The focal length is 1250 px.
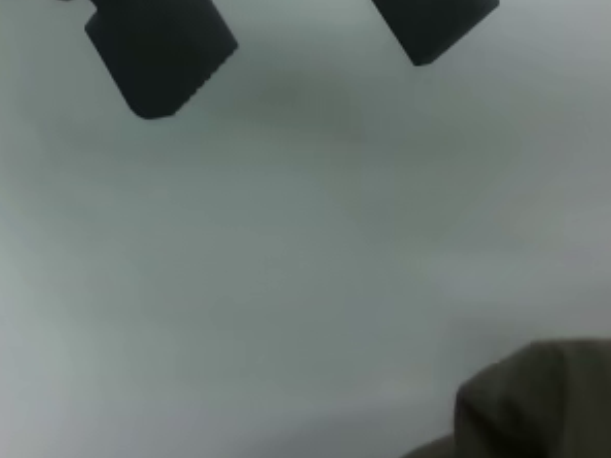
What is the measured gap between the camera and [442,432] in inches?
10.88

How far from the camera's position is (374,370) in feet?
0.927

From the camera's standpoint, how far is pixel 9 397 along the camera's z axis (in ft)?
0.869

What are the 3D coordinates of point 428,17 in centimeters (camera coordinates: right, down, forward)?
(2.0, -3.5, 20.9)

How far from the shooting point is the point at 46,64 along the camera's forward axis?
322mm

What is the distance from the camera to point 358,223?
1.001 ft

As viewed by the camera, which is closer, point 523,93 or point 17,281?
point 17,281

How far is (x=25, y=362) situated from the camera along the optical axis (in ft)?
0.885

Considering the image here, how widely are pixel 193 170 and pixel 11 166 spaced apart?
0.045m

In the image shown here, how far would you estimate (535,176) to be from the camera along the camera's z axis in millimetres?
320

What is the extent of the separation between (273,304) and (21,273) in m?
0.058

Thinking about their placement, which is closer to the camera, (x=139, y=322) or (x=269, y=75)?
(x=139, y=322)

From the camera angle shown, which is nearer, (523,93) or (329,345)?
(329,345)

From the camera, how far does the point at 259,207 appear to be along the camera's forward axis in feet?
0.996

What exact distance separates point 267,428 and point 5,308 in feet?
0.210

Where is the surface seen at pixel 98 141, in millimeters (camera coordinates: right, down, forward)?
(-52, -22, 309)

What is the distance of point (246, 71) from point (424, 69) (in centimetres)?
4.8

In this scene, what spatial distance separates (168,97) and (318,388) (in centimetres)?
14.2

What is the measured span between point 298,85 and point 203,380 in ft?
0.302

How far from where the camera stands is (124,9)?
0.481 ft

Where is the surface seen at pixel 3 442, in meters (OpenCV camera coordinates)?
(-0.063, 0.044, 0.259)
